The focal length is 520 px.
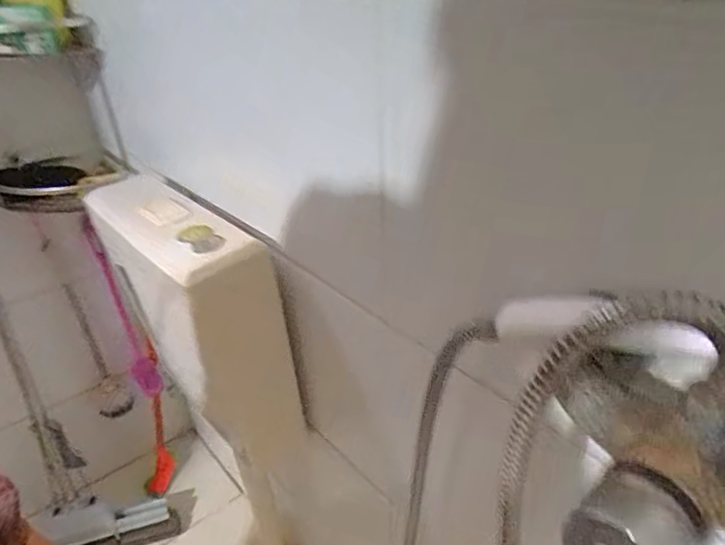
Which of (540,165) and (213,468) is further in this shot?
(213,468)

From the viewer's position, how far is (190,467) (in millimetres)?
1380

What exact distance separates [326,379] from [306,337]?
0.065 meters

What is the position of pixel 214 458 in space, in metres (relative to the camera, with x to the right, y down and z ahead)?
(-0.392, 0.490, 1.384)

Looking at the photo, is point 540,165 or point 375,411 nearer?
point 540,165

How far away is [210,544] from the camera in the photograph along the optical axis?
3.900 feet

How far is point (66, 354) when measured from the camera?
1167mm

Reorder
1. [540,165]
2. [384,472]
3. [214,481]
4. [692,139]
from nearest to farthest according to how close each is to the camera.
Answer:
[692,139] < [540,165] < [384,472] < [214,481]

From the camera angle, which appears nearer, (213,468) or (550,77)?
(550,77)

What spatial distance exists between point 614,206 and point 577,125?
0.372ft

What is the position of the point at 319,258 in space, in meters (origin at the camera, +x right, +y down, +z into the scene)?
(-0.048, -0.016, 0.579)

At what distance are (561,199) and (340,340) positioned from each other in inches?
13.64

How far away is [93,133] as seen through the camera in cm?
100.7

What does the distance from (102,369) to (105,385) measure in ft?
0.129

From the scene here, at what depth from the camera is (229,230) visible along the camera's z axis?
2.071ft

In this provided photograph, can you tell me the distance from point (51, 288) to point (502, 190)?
106.9 cm

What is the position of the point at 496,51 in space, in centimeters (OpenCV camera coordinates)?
(5.0, -8.3, 19.7)

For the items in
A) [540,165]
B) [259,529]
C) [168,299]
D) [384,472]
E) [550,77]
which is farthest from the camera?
[259,529]

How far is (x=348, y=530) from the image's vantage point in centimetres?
112.4

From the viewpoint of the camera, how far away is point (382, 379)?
62.9cm

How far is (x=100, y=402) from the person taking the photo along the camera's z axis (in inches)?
47.45

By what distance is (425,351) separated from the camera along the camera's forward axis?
565mm
